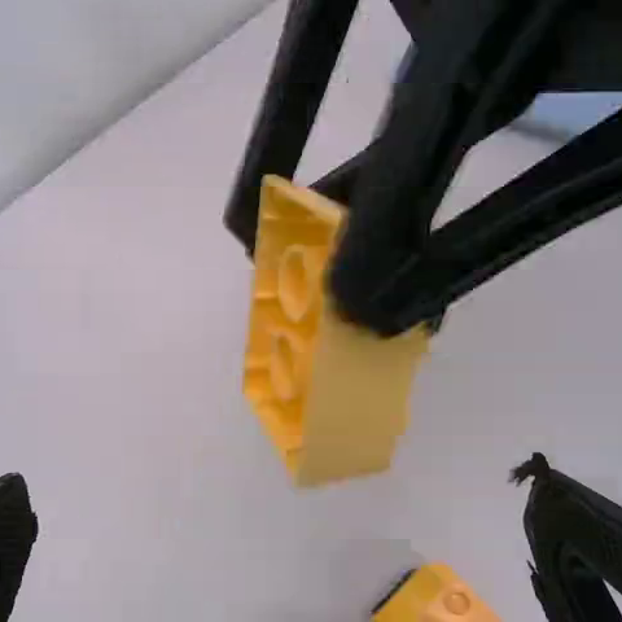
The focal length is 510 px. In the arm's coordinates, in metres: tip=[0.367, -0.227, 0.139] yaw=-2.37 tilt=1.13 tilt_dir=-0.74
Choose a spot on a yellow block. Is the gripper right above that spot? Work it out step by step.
Yellow block: at (351, 403)
Where the gripper would land: (279, 499)
Error right in the image ≈ 0.014 m
Error up in the image ≈ 0.009 m
Image right, in the arm's axes = (cos(yaw), sin(yaw)) = (cos(-2.37), sin(-2.37)) = (-0.717, -0.697)
Image up, in the arm's axes = (-sin(yaw), cos(yaw)) = (0.697, -0.717)
Move = error right * image right + error up * image up = 0.014 * (-0.717, -0.697) + 0.009 * (0.697, -0.717) = (-0.004, -0.016) m
Target = tip + move = (0.367, -0.227) + (-0.004, -0.016) = (0.363, -0.243) m
Distance to move = sqrt((-0.004)^2 + (-0.016)^2) = 0.016 m
Lined up (within 0.02 m)? 0.016 < 0.02, so yes
